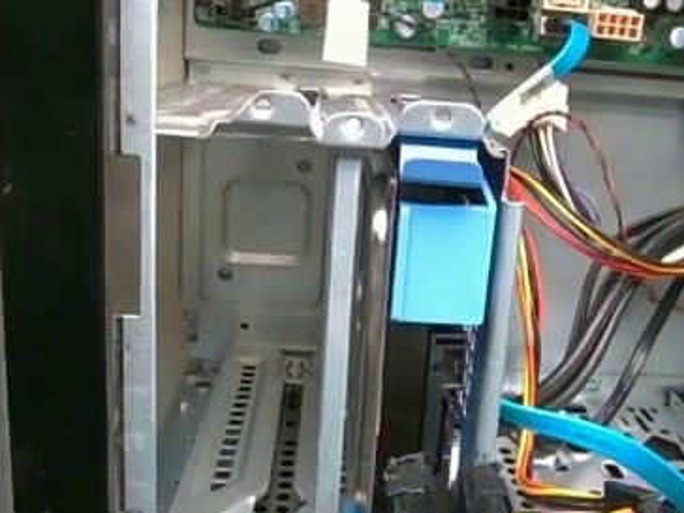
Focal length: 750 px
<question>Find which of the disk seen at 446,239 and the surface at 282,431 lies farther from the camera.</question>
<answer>My answer is the surface at 282,431.</answer>
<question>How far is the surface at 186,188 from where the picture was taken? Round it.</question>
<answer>31cm or so.</answer>
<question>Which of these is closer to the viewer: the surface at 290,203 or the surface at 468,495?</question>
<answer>It looks like the surface at 468,495 is nearer.</answer>
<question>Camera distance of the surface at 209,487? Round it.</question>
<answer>Around 23cm.</answer>
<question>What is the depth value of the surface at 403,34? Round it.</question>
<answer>About 28cm.</answer>
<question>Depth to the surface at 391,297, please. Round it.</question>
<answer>16cm from the camera.</answer>
